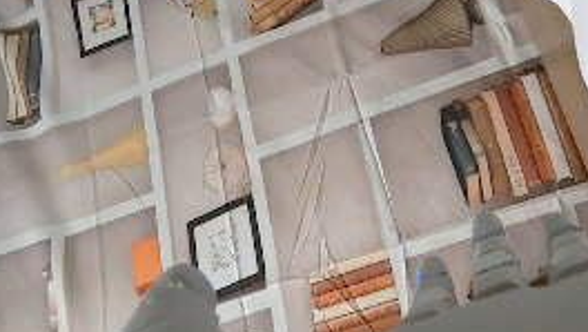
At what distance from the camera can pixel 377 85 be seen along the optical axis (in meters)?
0.63

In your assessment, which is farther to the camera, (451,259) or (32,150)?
(32,150)

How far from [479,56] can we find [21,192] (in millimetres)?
681

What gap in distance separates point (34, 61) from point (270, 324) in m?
0.57

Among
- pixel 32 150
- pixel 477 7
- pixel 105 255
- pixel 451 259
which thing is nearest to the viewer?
pixel 451 259

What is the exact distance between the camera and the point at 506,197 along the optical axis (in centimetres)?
52.8

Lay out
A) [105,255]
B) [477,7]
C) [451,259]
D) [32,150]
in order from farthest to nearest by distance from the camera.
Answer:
[32,150] → [105,255] → [477,7] → [451,259]

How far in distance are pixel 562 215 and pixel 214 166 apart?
0.45 meters

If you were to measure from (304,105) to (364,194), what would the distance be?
0.472ft

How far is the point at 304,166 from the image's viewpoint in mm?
647

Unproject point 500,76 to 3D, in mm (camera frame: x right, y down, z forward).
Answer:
(251, -101, 566)

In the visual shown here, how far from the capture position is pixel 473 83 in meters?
0.58

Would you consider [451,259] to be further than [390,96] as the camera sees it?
No

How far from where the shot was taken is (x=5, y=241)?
816 millimetres

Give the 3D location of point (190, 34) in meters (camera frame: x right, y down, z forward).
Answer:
(-0.142, -0.177, 0.781)

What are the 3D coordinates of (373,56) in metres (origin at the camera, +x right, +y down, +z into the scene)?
(0.107, -0.132, 0.646)

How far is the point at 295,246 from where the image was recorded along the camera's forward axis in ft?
2.05

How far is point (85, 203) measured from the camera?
776 millimetres

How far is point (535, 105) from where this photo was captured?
0.54 meters

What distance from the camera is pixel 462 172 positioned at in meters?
0.56

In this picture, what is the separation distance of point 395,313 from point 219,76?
39.2 cm

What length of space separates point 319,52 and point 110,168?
1.096 feet
